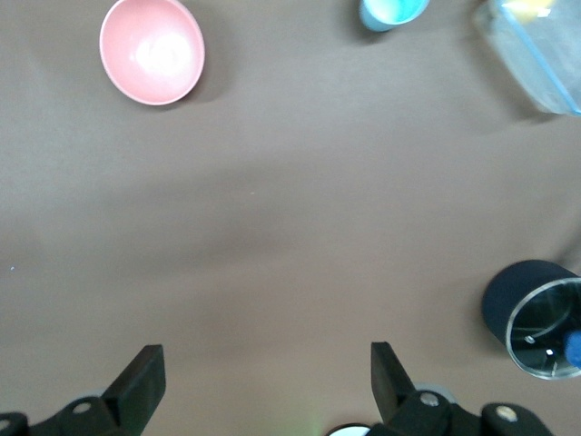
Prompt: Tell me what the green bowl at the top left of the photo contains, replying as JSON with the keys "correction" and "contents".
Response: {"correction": "The bowl at the top left is pink, not green.", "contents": "nothing, it looks empty"}

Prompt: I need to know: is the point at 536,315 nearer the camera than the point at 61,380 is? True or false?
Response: true

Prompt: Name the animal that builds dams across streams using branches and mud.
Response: The beaver builds dams from branches and mud.

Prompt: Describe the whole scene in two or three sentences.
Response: A plain greyish-beige surface fills most of the view, with a pink bowl at the top left, a light blue cup at the top and part of a clear container at the top right. A dark cylindrical container with a clear rim lies at the right edge, with something blue at its opening. Two black gripper fingers reach in from the bottom, and a bit of a white round object shows between them at the bottom edge.

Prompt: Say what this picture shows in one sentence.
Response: It shows a robot gripper's black fingers above a greyish-beige surface with a pink bowl, a light blue cup, a clear container and a dark cylindrical container around the edges.

